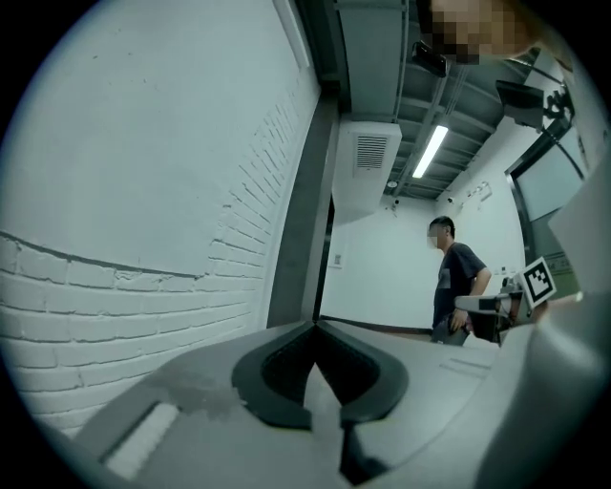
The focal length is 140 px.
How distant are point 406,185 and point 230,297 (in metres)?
3.716

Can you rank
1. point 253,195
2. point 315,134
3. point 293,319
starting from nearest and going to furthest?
point 253,195 < point 293,319 < point 315,134

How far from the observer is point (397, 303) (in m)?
2.702

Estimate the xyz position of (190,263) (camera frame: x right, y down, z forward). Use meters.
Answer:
(-0.360, 0.049, 0.371)

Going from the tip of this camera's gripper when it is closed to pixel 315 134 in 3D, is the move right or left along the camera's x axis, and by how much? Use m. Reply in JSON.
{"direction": "right", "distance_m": 0.059}

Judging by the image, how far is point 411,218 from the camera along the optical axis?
295.9cm

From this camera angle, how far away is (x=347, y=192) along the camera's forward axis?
2622mm

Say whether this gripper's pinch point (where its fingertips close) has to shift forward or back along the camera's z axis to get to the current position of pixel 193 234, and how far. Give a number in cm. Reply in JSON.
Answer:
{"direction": "forward", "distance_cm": 26.3}

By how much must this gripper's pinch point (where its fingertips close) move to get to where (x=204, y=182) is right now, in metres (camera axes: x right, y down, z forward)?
(-0.334, -0.258, 0.269)

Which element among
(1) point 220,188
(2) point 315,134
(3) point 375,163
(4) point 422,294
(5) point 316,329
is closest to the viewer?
(5) point 316,329

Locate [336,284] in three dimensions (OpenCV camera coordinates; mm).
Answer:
(613, 786, 2979)

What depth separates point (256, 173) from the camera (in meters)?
0.613

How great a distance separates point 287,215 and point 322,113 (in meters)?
1.156

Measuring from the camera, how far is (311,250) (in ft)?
2.805

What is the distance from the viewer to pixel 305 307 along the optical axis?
84.6 cm

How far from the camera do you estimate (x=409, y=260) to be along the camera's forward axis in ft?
9.242

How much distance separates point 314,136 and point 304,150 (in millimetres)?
192

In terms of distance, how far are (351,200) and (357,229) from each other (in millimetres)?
680

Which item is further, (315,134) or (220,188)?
(315,134)

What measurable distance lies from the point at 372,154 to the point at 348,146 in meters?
0.344

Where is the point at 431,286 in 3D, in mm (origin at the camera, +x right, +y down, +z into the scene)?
(2822, 890, 2653)

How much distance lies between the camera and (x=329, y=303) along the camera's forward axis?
2.926 meters

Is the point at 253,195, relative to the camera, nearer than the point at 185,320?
No

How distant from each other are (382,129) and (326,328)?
2.117m

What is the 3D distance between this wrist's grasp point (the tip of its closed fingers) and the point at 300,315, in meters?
0.744

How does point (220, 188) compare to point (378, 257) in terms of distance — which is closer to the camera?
point (220, 188)

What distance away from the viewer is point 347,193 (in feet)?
8.708
